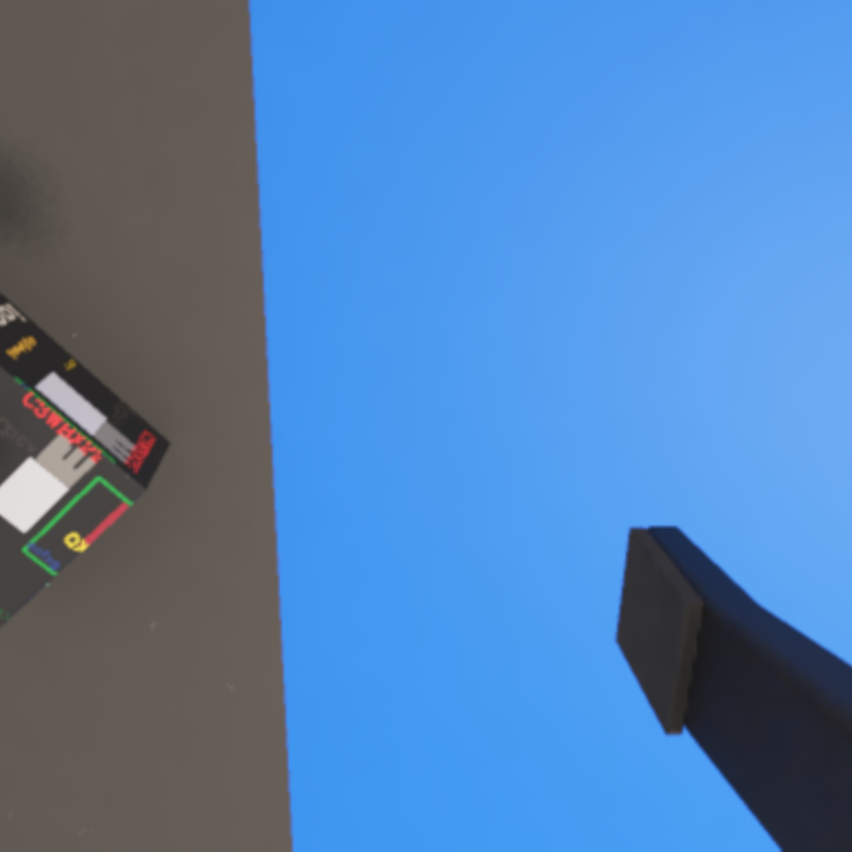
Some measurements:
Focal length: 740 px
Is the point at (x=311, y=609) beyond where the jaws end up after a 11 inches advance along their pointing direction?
No.

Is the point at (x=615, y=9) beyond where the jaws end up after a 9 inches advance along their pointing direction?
No.

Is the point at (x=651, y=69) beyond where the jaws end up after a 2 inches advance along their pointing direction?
Yes.

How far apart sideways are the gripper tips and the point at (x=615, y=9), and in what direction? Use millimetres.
83 to the right

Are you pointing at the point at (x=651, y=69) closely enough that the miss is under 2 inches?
No.

